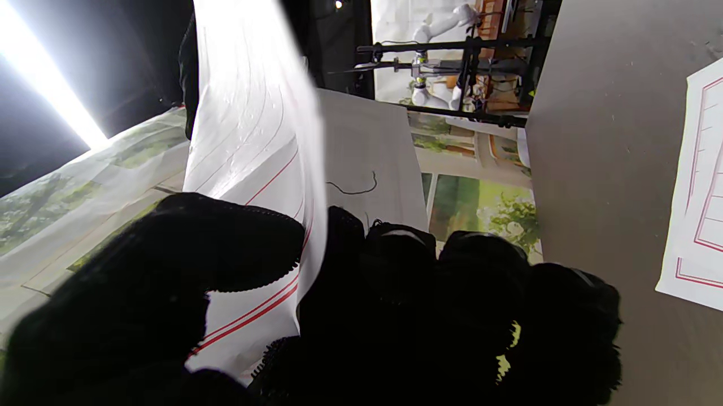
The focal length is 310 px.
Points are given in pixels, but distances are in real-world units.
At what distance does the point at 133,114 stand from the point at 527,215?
3031 millimetres

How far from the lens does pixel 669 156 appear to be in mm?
258

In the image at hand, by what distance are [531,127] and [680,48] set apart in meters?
0.518

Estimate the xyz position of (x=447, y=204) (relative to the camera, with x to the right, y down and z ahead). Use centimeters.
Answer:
(20.6, -2.5, 67.7)

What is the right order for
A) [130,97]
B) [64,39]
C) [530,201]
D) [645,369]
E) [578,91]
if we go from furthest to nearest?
[130,97], [64,39], [530,201], [578,91], [645,369]

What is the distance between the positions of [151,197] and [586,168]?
0.817m

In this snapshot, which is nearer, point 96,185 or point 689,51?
point 689,51

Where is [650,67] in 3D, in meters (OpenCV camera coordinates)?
(0.295, -0.147, 0.301)

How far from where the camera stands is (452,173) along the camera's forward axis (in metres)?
0.770

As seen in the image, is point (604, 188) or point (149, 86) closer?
point (604, 188)

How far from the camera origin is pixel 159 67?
8.723 feet

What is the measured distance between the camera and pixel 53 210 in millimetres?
666

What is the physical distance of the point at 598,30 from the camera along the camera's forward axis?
0.436m

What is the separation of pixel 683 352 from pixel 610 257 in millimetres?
133

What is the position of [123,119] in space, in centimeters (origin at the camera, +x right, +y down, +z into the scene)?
(-186.7, -78.3, 250.0)

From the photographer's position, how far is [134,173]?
2.535ft

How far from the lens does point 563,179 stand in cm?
49.2

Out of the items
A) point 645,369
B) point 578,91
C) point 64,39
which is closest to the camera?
point 645,369

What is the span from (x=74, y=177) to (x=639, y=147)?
109.1 centimetres

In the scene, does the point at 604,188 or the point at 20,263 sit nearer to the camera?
the point at 604,188

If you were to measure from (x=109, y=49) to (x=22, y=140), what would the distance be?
2.952 feet

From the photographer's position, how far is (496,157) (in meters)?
0.821

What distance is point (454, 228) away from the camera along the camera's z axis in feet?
2.044
